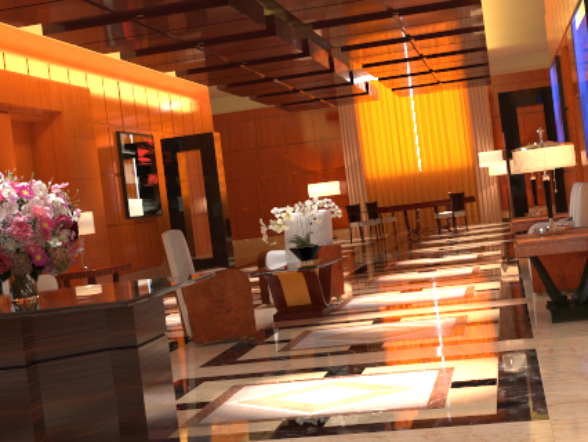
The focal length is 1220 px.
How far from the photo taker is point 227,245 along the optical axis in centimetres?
2167

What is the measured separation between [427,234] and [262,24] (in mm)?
14009

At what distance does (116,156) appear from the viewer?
64.6ft

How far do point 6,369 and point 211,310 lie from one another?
14.9 ft

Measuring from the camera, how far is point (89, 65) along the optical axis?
62.1 ft

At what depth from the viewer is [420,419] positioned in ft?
18.9

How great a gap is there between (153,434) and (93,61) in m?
14.1

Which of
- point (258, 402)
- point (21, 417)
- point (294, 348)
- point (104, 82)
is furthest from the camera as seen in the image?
point (104, 82)

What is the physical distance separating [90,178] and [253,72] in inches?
150

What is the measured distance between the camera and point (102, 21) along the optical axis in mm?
13490

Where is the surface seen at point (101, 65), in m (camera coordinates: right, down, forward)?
(-3.10, -2.50, 19.54)

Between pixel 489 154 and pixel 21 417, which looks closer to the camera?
pixel 21 417

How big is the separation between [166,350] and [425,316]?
4.50m

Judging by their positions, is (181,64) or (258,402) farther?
(181,64)

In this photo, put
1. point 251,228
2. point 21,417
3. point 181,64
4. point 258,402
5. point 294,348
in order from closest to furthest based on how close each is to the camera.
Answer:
point 21,417 → point 258,402 → point 294,348 → point 181,64 → point 251,228

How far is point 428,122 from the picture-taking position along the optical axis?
106ft

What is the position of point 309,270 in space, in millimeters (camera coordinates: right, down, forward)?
(136, 437, 10943)

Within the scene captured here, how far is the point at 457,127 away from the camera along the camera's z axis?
32258mm

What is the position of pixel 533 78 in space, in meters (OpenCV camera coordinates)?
(6.13, -3.68, 32.02)

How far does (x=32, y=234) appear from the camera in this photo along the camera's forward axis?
5.78 meters

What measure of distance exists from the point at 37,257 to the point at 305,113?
2743 cm

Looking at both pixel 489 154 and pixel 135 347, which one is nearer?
pixel 135 347

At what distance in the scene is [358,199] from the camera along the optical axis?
3270cm
